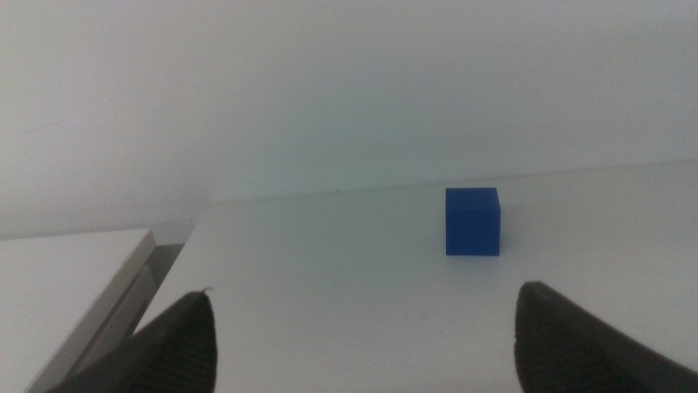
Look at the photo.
**Which way must you shift to be aligned with the blue cube: left or right?**
That's right.

**What's the approach distance from the fingertips to the blue cube?**
Still 32.7 cm.

